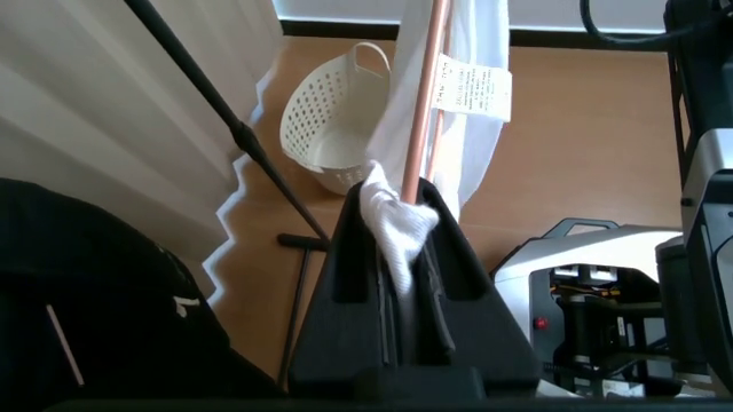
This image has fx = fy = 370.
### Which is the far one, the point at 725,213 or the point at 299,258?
point at 299,258

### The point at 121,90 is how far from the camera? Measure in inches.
30.4

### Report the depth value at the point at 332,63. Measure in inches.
46.5

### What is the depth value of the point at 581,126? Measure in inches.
50.5

